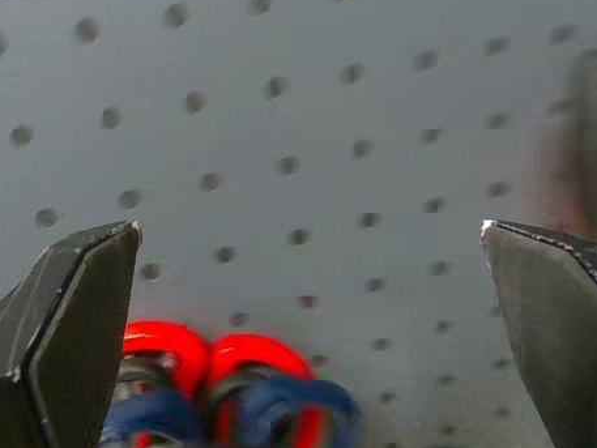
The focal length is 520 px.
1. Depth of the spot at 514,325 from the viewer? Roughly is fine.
0.10 metres.
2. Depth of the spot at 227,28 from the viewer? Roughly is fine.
0.15 metres.
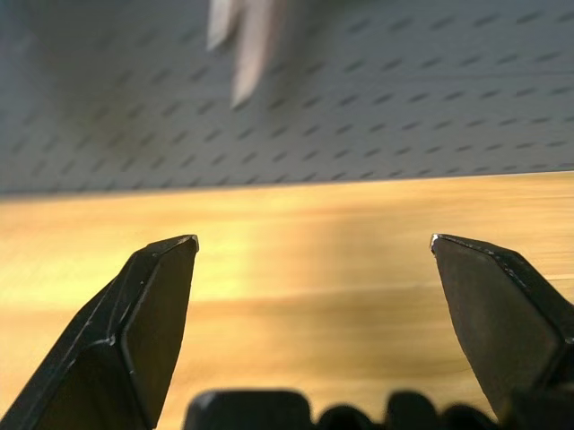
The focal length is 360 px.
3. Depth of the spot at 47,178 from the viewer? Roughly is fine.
0.31 metres.
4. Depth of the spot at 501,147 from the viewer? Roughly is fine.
0.29 metres.
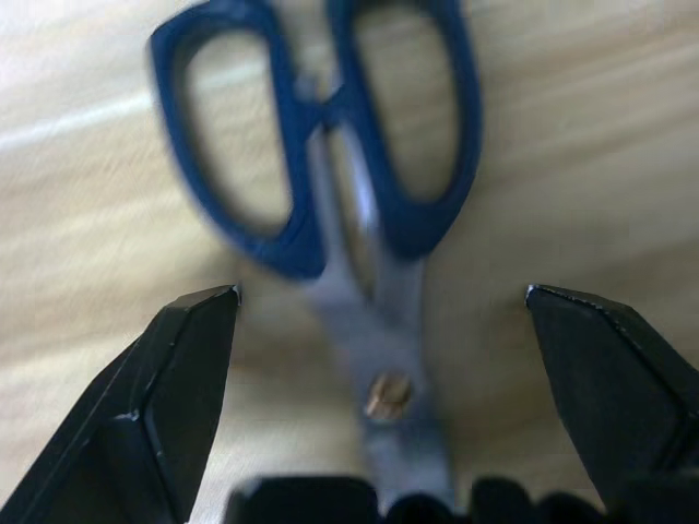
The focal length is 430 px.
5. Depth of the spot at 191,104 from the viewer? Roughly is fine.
0.11 metres.
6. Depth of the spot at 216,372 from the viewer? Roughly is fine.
0.09 metres.
